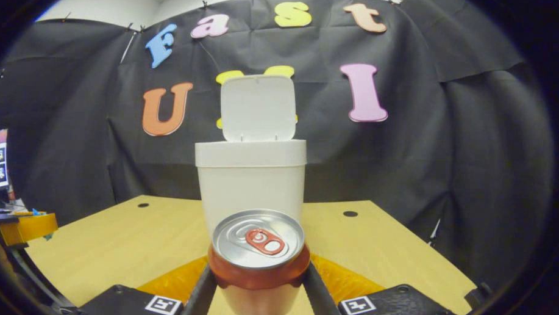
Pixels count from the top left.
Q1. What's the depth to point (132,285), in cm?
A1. approx. 21.5 cm

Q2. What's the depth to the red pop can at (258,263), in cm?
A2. approx. 8.5 cm

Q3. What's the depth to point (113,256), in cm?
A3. approx. 29.6 cm

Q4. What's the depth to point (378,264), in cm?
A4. approx. 32.6 cm

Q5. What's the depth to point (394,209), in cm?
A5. approx. 72.6 cm

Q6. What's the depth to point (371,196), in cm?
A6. approx. 75.1 cm

